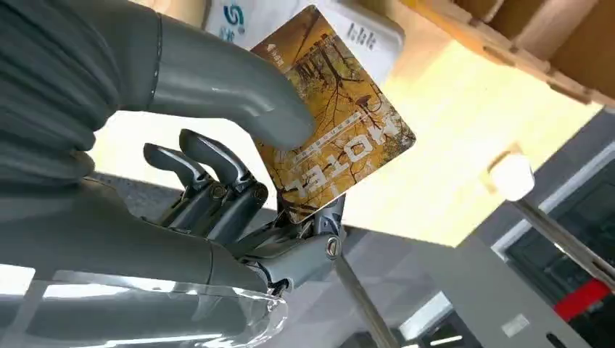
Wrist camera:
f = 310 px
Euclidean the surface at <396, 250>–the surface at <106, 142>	2.13 metres
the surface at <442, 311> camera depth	3.15 metres
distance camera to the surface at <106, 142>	0.20 metres
